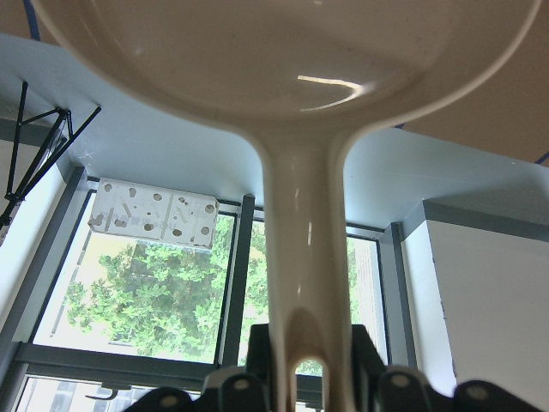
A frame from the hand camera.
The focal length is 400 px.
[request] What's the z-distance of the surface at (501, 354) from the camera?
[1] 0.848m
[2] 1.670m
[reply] [2]
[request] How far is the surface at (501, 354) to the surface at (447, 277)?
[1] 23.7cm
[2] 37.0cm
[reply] [2]
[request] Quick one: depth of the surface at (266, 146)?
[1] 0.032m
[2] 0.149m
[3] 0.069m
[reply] [2]
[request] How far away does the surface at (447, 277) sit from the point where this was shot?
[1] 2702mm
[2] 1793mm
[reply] [2]
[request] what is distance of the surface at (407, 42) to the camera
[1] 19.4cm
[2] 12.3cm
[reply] [1]
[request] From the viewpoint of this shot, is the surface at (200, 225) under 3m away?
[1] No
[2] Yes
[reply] [2]
